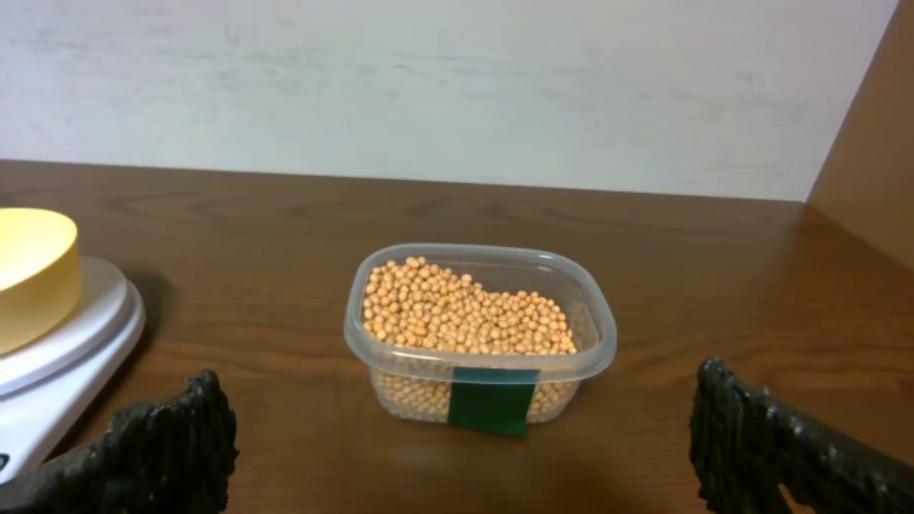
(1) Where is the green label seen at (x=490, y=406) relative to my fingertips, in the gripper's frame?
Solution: 0.8 inches to the right; 4.8 inches down; 5.5 inches forward
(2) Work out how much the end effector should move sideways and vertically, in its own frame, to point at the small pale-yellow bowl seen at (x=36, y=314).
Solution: 9.3 inches to the left; 2.7 inches down
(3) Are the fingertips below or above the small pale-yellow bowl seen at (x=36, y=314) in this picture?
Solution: below
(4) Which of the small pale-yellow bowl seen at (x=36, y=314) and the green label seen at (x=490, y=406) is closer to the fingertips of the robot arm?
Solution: green label
